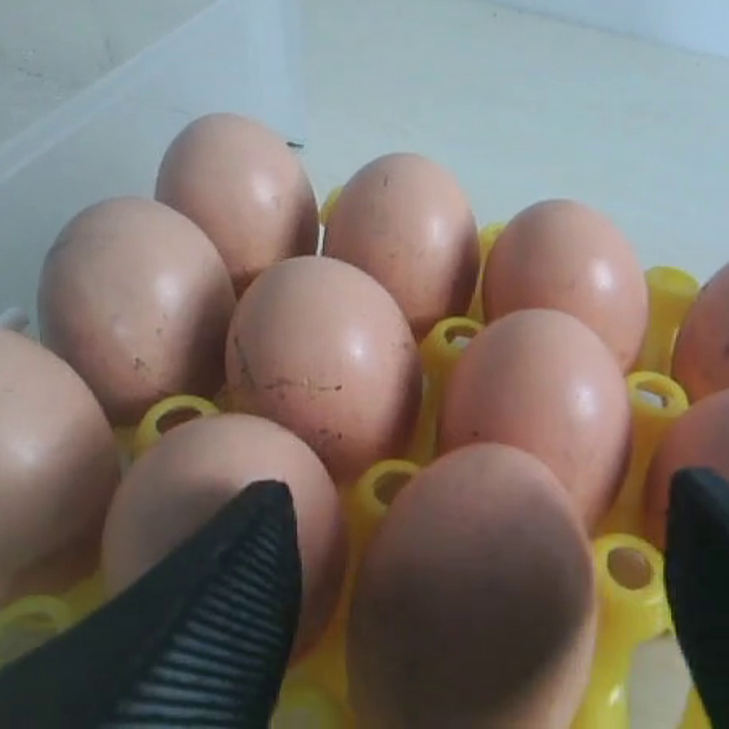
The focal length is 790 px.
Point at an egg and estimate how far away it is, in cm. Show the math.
Location: (472, 617)
Edges: (357, 586), (594, 586)
Apparent size = 594 - 357 = 237 px
True size: about 3.7 cm
Depth = focal length * true size / apparent size = 790 * 3.7 / 237 = 12.3 cm
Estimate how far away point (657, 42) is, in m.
0.442
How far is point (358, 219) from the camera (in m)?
0.191
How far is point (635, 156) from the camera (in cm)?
35.6
